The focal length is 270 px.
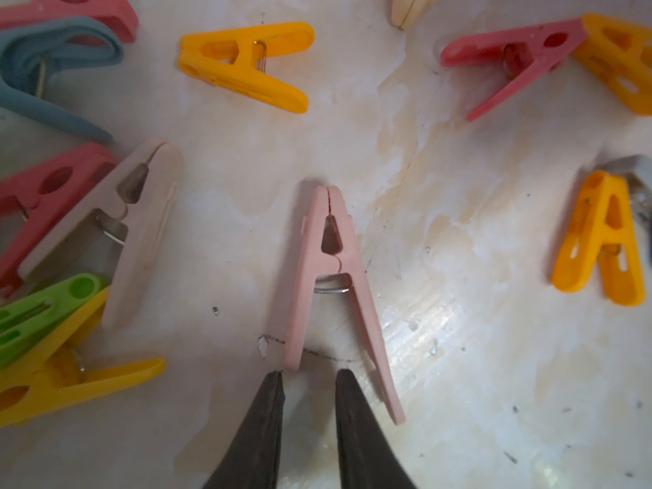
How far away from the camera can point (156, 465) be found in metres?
0.091

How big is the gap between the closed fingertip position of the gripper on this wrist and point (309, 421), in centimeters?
1.3

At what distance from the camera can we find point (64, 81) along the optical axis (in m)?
0.088

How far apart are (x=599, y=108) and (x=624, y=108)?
0.043 ft

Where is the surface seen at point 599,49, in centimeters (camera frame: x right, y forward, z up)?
(11.5, 12.3, 7.7)

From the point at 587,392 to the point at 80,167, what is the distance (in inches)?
8.10

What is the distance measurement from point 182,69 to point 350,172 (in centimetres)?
7.2

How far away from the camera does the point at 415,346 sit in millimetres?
110

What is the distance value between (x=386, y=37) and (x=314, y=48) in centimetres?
3.0

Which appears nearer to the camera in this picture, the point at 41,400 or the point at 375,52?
the point at 41,400

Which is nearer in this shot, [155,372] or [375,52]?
[155,372]

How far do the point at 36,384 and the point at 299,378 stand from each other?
0.081 m

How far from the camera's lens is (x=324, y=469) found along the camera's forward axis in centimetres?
10.2

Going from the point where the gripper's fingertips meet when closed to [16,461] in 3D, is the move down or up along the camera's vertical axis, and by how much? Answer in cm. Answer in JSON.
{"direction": "down", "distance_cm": 1.9}

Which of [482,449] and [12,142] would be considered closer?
[12,142]

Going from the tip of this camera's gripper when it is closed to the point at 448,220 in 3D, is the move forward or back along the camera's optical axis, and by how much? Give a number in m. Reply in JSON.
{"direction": "forward", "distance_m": 0.018}

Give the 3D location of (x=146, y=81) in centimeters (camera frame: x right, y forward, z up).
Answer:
(-6.6, 9.4, 5.6)

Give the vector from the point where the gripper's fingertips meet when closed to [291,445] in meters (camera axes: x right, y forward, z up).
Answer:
(-0.005, 0.003, -0.020)

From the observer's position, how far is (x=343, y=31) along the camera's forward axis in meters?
0.109

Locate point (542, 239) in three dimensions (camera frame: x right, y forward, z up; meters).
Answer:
(0.089, 0.122, 0.002)

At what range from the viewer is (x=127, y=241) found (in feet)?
0.270

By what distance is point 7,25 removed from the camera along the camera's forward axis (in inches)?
3.03

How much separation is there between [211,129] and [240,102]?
0.049 ft

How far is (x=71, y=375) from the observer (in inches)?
3.21

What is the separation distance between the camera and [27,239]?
7.6 centimetres
